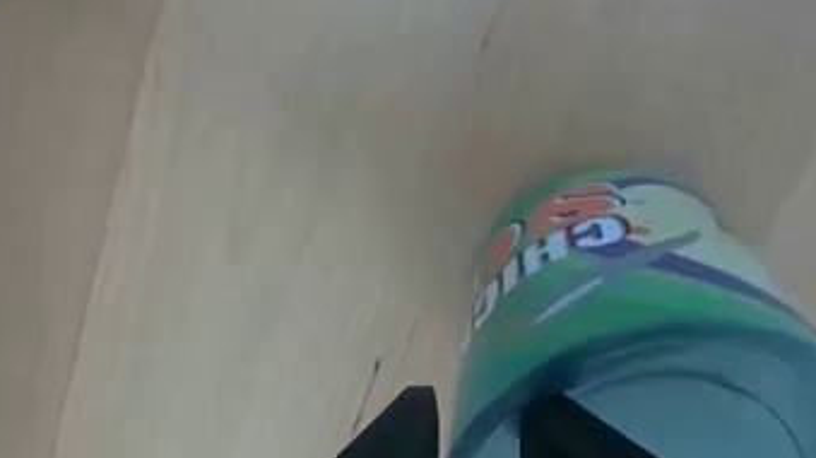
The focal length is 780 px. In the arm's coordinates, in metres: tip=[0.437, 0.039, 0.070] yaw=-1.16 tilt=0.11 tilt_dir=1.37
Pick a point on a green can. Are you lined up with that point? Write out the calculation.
Green can: pixel (663, 420)
Going straight down, the gripper lands at: (473, 419)
Error right in the picture ~ 0.028 m
Error up in the picture ~ -0.001 m
Picture right, in the arm's axes = (cos(yaw), sin(yaw)) = (cos(-1.16), sin(-1.16)) = (0.399, -0.917)
Picture up, in the arm's axes = (-sin(yaw), cos(yaw)) = (0.917, 0.399)
Move = error right * picture right + error up * picture up = 0.028 * (0.399, -0.917) + (-0.001) * (0.917, 0.399) = (0.010, -0.026) m
Target = tip + move = (0.437, 0.039) + (0.010, -0.026) = (0.447, 0.013) m
Distance to move = sqrt(0.010**2 + (-0.026)**2) = 0.028 m
Lined up (within 0.02 m)? 0.028 >= 0.02, so no
